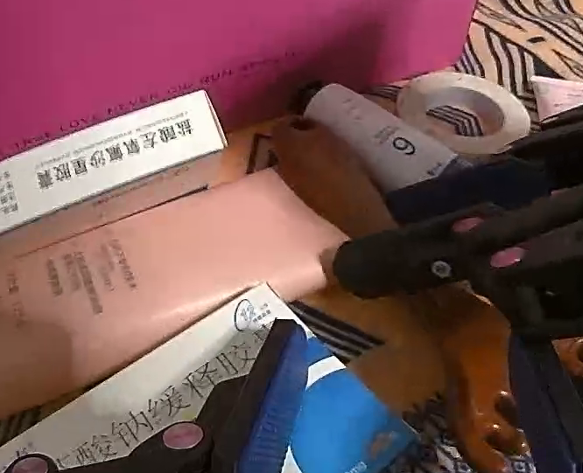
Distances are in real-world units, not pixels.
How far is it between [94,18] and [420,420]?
0.159 metres

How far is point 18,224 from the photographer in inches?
5.12

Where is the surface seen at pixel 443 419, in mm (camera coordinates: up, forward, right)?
(-53, 145, 41)

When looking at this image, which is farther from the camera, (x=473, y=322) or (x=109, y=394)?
(x=473, y=322)

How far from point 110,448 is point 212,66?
0.460ft

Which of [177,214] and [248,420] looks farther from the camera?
[177,214]

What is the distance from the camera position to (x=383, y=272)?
0.482 ft

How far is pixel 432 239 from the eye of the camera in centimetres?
13.4

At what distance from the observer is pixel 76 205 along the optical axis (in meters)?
0.136

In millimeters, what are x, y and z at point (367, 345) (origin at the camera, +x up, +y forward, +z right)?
(-34, 162, 22)

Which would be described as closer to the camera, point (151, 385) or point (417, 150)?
point (151, 385)

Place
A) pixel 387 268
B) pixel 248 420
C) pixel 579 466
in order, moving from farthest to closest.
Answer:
pixel 387 268, pixel 248 420, pixel 579 466

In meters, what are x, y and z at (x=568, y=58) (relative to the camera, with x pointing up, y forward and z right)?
(0.101, 0.263, 0.153)

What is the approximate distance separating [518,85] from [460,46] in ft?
0.118

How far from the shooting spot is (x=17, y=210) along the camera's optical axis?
0.426 feet

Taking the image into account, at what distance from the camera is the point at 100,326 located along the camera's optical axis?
13.6cm

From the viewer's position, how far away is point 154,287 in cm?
14.4

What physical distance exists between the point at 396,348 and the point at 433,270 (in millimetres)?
37

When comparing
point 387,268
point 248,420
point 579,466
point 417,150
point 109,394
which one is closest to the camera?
point 579,466

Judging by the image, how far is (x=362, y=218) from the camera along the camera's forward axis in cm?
16.9

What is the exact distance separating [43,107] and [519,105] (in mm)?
197

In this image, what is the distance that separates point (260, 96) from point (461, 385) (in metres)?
0.139

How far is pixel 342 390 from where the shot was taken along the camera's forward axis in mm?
124
